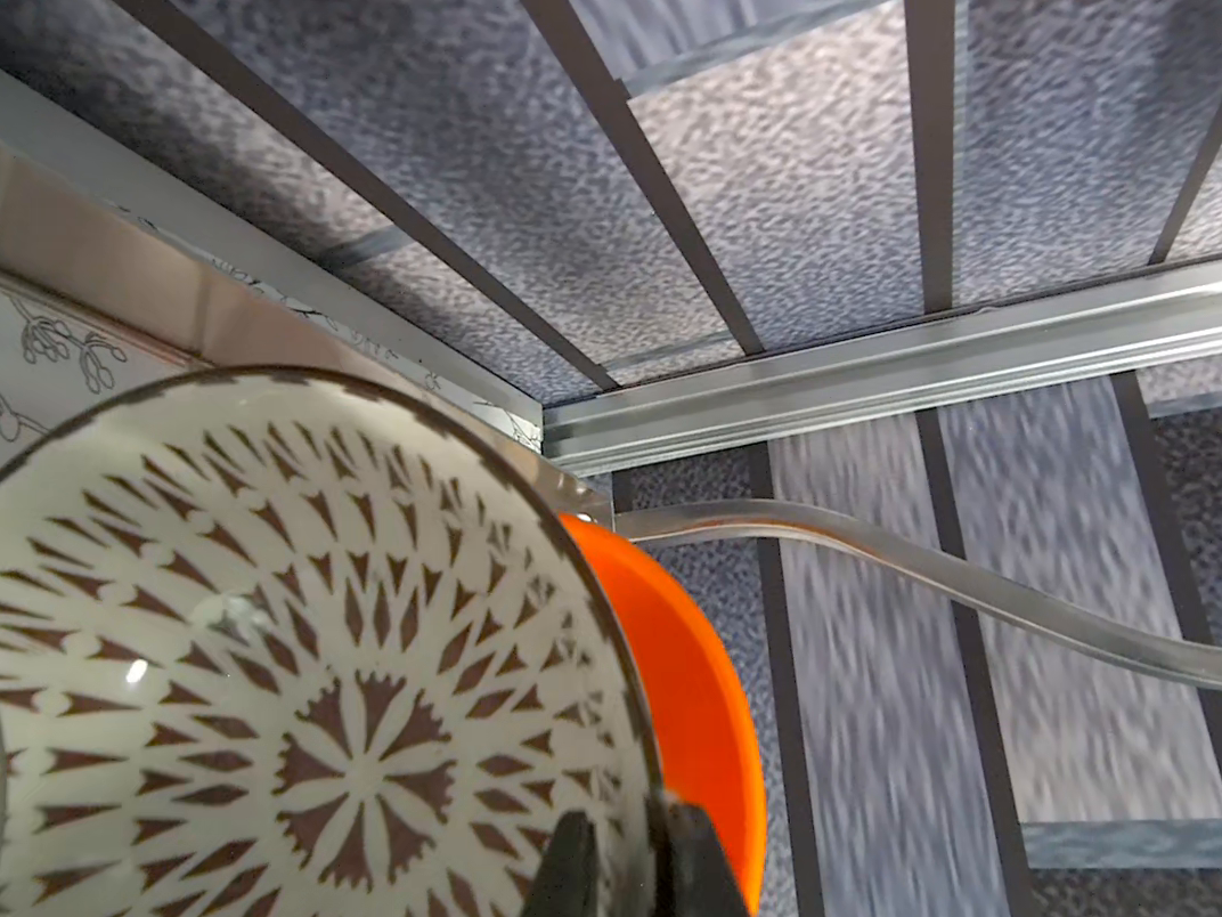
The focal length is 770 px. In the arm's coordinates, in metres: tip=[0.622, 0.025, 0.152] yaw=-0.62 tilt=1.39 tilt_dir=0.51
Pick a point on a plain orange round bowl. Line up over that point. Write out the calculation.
Plain orange round bowl: at (693, 690)
Where the gripper would land: (154, 879)
Offset right in the image ≈ 0.050 m
Offset up in the image ≈ 0.035 m
Image right, in the arm's axes = (cos(yaw), sin(yaw)) = (cos(-0.62), sin(-0.62)) = (0.814, -0.581)
Image up, in the arm's axes = (-sin(yaw), cos(yaw)) = (0.581, 0.814)
Move = offset right * image right + offset up * image up = 0.050 * (0.814, -0.581) + 0.035 * (0.581, 0.814) = (0.061, -0.001) m
New position = tip + move = (0.622, 0.025) + (0.061, -0.001) = (0.683, 0.024) m
Distance to move = sqrt(0.061^2 + (-0.001)^2) = 0.061 m
Lined up already (within 0.02 m)? 0.061 >= 0.02, so no
